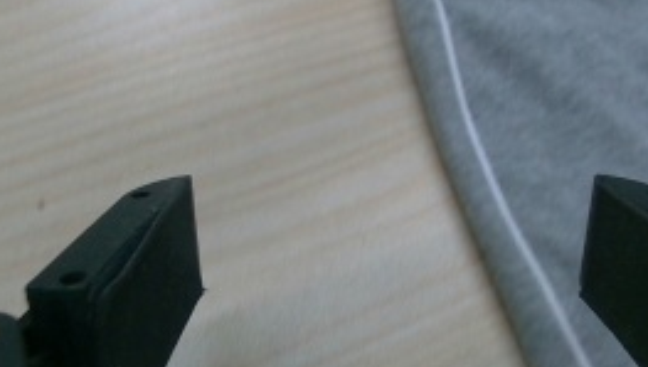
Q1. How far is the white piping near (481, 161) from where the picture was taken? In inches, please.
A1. Depth: 6.2 in.

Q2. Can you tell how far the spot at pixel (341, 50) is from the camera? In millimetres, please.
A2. Roughly 176 mm from the viewpoint.

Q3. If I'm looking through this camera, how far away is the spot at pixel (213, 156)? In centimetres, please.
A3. Maybe 15.6 cm.

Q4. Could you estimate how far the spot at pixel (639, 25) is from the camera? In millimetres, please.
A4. Looks like 189 mm.

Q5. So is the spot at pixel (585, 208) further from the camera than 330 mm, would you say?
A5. No.

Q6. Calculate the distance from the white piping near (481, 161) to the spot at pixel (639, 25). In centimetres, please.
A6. The distance is about 9.2 cm.

